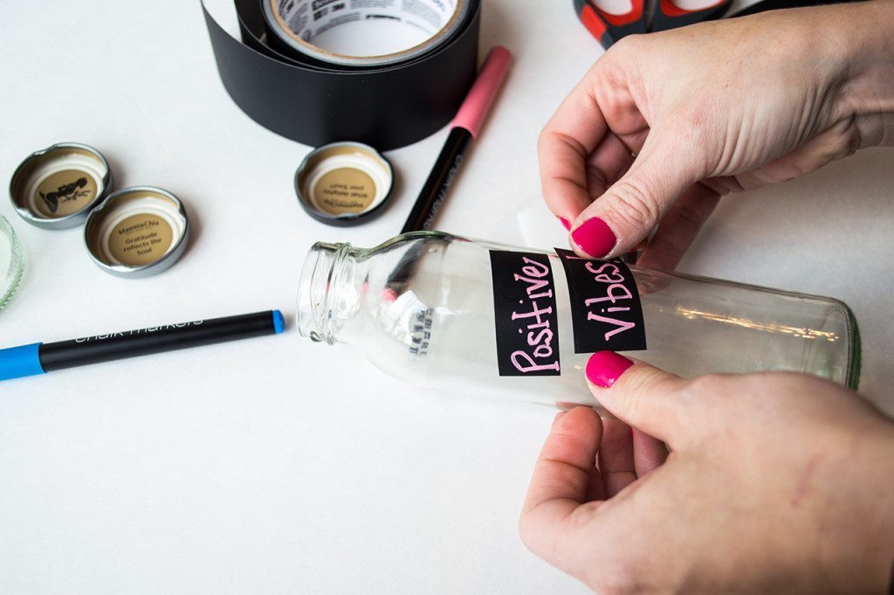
nearest to cam (the black chalkboard tape label at (525,314)|the pink chalk marker at (459,141)): The black chalkboard tape label
closer to camera (the clear glass bottle at (462,317) vs the metal bottle cap at (137,231)): The clear glass bottle
distance from camera to the point at (27,7): 44.4 cm
d(the black chalkboard tape label at (525,314), the pink chalk marker at (459,141)): 11.9 cm
point-to-point distance the point at (735,309)–the clear glass bottle at (462,317): 9.5 cm
the point at (601,328) distance from viewpoint: 30.7 cm
the point at (347,446) z-depth: 34.9 cm
the point at (735,309) camera distance: 34.1 cm
